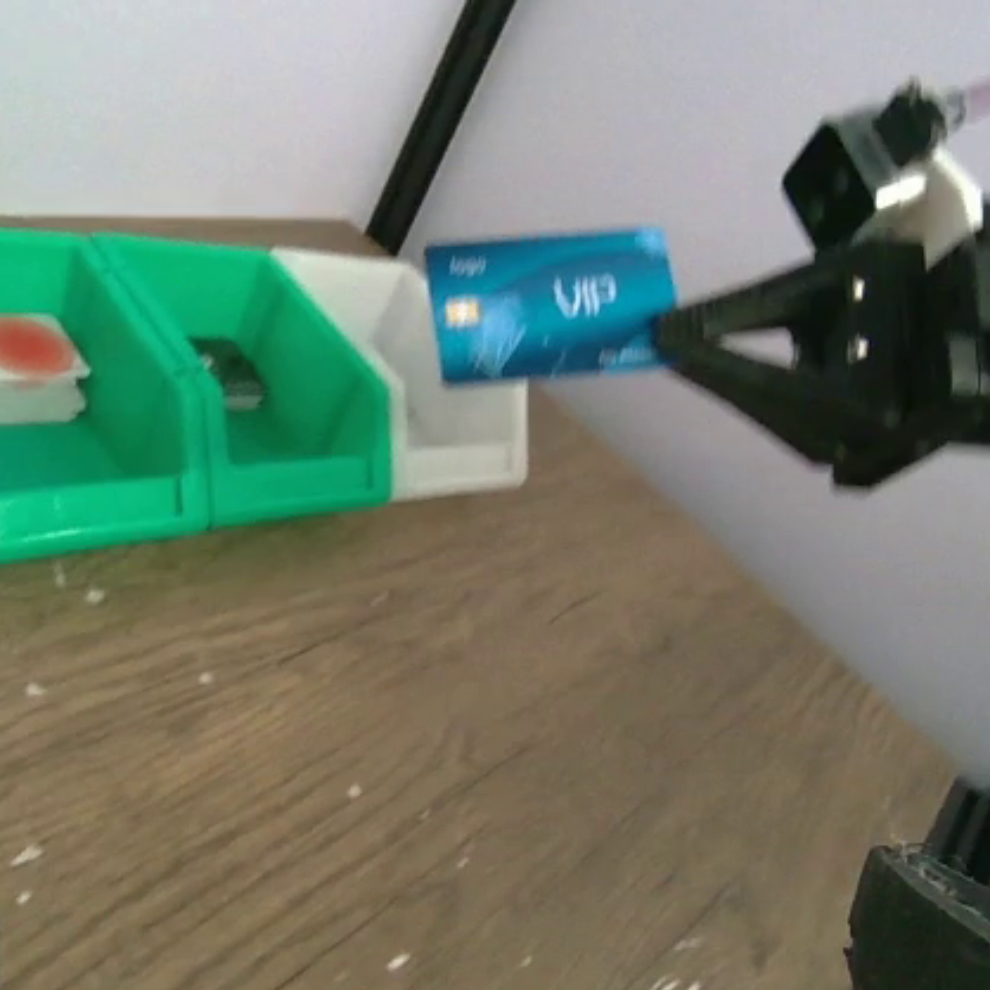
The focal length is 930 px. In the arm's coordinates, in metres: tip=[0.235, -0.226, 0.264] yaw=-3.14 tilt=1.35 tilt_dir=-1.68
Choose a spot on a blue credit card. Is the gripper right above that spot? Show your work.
Blue credit card: pixel (550, 309)
Where the gripper would land: below the picture
Error right in the picture ≈ 0.056 m
Error up in the picture ≈ 0.242 m
Picture right, in the arm's axes = (cos(yaw), sin(yaw)) = (cos(-3.14), sin(-3.14)) = (-1.000, -0.002)
Picture up, in the arm's axes = (-sin(yaw), cos(yaw)) = (0.002, -1.000)
Move = error right * picture right + error up * picture up = 0.056 * (-1.000, -0.002) + 0.242 * (0.002, -1.000) = (-0.056, -0.242) m
New position = tip + move = (0.235, -0.226) + (-0.056, -0.242) = (0.179, -0.468) m
Distance to move = sqrt((-0.056)^2 + (-0.242)^2) = 0.248 m
Lined up (within 0.02 m)? 0.248 >= 0.02, so no
